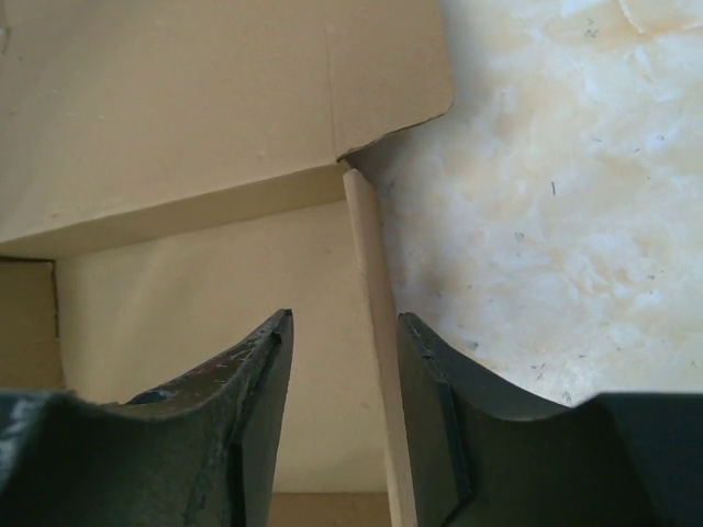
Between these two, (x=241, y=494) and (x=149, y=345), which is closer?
(x=241, y=494)

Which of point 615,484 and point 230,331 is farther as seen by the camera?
point 230,331

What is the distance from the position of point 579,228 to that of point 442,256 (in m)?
0.073

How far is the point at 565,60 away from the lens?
228mm

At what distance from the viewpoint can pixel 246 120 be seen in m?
0.222

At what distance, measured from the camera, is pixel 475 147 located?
241 mm

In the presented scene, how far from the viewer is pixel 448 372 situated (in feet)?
0.300

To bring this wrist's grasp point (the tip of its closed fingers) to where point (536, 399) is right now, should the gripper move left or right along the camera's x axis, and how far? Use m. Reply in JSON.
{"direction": "right", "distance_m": 0.037}

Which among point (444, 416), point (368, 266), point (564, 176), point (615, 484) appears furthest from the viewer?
point (564, 176)

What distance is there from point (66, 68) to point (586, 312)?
1.182 ft

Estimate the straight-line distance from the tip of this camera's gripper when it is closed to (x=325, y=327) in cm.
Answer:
11.8

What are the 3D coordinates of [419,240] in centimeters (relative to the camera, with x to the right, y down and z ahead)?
(3.9, -1.5, 24.9)

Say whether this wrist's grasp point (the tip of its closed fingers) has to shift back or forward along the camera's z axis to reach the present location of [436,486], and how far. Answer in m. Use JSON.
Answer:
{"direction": "back", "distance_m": 0.060}

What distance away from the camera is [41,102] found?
0.931ft

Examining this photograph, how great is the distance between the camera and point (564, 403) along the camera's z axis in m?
0.236

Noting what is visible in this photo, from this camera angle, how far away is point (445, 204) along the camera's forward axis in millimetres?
245

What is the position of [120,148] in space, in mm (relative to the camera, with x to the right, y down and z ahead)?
(-133, -68, 246)

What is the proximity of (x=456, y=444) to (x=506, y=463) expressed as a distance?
21 mm

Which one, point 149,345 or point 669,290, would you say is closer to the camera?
point 669,290

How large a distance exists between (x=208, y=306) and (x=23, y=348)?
0.136m

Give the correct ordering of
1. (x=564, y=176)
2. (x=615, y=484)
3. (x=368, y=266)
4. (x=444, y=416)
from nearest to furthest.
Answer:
(x=615, y=484)
(x=444, y=416)
(x=368, y=266)
(x=564, y=176)

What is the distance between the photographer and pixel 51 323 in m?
0.315

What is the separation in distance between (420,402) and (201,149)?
0.593 feet

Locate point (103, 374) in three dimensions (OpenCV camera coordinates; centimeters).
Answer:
(-18.1, 7.9, 31.1)

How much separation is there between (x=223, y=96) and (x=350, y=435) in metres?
0.209

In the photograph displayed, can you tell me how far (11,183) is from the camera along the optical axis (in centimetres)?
26.7

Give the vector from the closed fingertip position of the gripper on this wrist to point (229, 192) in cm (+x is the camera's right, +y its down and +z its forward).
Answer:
(-6.0, -5.9, 7.4)
